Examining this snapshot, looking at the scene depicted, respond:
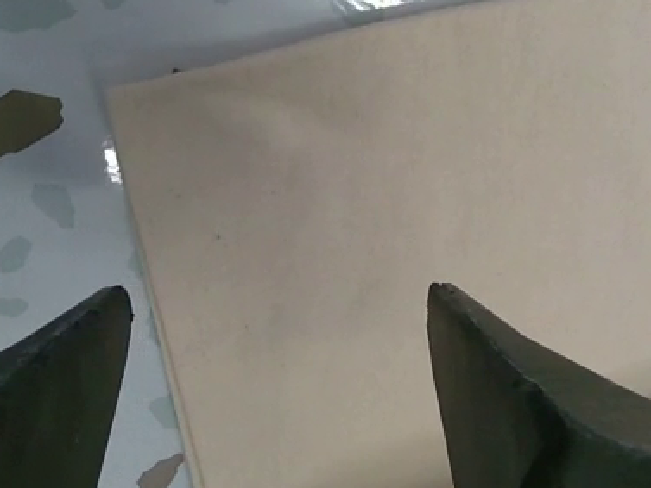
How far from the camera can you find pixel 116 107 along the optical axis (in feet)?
0.533

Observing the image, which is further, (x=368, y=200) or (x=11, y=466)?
(x=368, y=200)

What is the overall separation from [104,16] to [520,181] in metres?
0.137

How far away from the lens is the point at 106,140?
0.167m

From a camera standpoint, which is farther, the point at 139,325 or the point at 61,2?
the point at 139,325

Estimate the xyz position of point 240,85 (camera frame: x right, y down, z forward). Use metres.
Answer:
(-0.021, -0.040, 0.164)

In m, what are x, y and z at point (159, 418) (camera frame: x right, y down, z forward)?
(-0.053, 0.056, 0.222)

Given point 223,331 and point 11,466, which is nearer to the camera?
point 11,466

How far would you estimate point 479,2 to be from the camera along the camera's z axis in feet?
0.596

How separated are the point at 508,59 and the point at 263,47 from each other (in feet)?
0.240

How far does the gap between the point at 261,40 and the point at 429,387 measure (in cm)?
14.7

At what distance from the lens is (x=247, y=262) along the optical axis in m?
0.200

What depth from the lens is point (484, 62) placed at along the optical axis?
0.190 m

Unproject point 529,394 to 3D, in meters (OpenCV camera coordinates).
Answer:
(0.026, 0.019, 0.089)

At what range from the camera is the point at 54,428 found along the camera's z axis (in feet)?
0.345

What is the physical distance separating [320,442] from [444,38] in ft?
0.490

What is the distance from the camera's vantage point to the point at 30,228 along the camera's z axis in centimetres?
17.2

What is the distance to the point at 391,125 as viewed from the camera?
0.628 ft

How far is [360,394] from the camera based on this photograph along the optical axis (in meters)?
0.244

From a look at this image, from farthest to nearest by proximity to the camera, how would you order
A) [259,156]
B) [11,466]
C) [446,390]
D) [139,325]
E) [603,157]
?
1. [603,157]
2. [139,325]
3. [259,156]
4. [446,390]
5. [11,466]

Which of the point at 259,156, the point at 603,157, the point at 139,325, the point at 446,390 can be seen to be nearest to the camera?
the point at 446,390

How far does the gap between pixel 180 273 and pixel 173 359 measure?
0.103ft

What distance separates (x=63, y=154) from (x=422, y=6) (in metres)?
0.101
